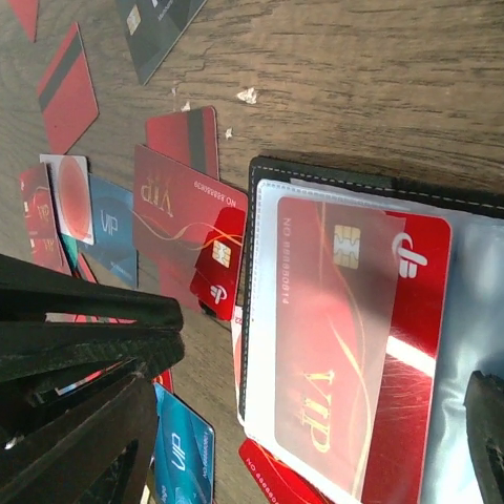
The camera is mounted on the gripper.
If the gripper needs to retreat from the blue VIP card located at (x=186, y=440), does it go right or left from the camera's viewpoint? right
To narrow the gap between the blue VIP card located at (x=186, y=440) and the red card located at (x=67, y=100) by nudging only the red card located at (x=67, y=100), which side of the red card located at (x=67, y=100) do you touch, right or left, in the camera's view? left
Suppose wrapping paper unrolled sideways across the frame reached the dark grey card located at (x=153, y=23) first and the red card located at (x=67, y=100) second. Which edge, right or left, did it start at? right
If this image were spun half a turn, would the gripper appear left of the dark grey card located at (x=153, y=23)? yes
With y measured upward from the image's bottom edge, is the y of the blue VIP card located at (x=186, y=440) less than the y of the dark grey card located at (x=153, y=23)? yes
